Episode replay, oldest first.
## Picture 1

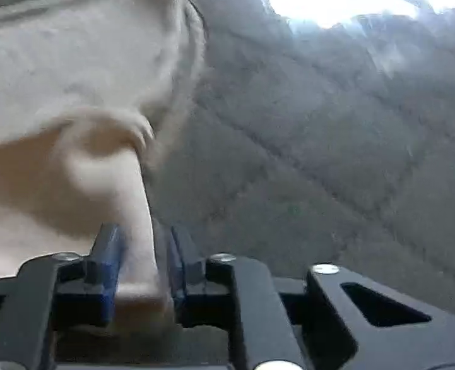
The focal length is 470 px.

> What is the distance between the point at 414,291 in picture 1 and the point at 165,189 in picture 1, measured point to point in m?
0.11 m.
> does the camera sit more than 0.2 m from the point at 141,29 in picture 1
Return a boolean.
True
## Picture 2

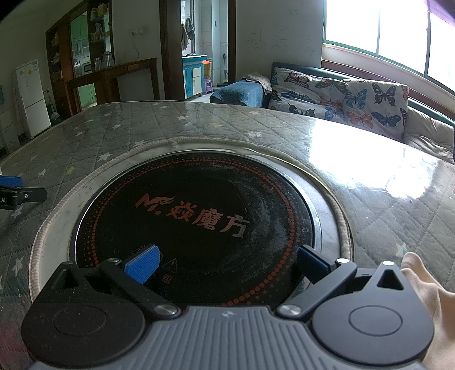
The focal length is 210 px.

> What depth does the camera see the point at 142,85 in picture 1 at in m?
0.26 m.
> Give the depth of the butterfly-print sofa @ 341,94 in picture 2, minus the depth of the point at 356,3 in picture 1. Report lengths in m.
1.01 m.
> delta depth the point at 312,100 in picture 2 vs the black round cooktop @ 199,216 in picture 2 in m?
1.17 m.
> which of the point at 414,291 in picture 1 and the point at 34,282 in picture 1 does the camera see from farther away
The point at 414,291 in picture 1.
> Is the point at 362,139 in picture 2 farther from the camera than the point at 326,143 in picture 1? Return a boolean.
True
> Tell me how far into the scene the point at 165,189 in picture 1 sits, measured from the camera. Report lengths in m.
0.21 m.
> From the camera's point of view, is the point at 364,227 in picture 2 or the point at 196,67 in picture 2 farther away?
The point at 196,67 in picture 2.
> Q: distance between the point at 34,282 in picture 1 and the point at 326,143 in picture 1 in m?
0.15 m.
